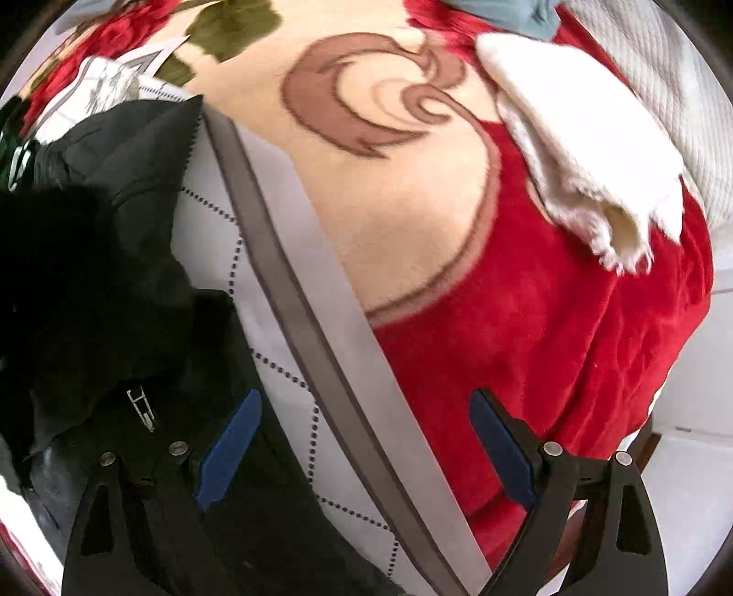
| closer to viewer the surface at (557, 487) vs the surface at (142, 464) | surface at (557, 487) |
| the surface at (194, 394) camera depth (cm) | 12.8 |
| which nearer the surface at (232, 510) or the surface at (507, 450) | surface at (507, 450) |
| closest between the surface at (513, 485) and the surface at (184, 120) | surface at (513, 485) |
